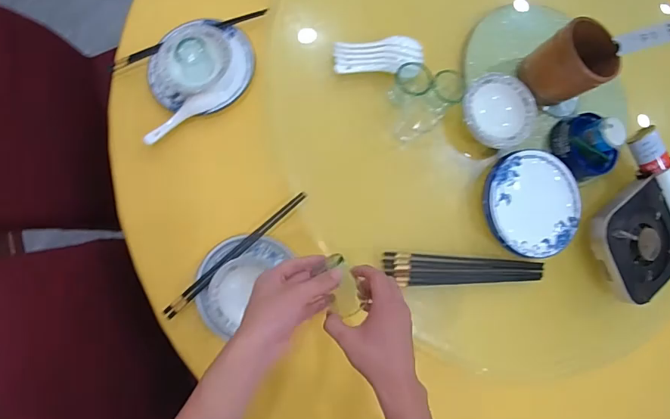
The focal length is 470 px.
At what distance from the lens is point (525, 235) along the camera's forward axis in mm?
664

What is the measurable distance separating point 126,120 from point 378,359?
0.512 meters

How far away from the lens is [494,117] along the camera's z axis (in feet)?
2.150

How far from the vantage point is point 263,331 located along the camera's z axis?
0.467 m

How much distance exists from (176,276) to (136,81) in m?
0.315

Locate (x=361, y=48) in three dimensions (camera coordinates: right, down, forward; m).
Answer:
(0.042, -0.247, 0.686)

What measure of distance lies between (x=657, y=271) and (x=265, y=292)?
624mm

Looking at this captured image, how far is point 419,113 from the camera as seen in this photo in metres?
0.671

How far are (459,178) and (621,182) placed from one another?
0.325 meters

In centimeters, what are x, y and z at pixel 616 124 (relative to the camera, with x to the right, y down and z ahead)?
(42.3, -14.4, 60.7)

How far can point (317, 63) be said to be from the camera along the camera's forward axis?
700 millimetres

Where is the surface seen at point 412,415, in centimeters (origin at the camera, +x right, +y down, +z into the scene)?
(8.0, 20.4, 43.3)

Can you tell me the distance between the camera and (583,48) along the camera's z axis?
56.5 cm

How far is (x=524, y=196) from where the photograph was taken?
26.33 inches

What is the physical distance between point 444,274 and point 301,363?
252 millimetres

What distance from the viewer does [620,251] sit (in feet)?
2.041

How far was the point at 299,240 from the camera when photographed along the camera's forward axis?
66.3 centimetres
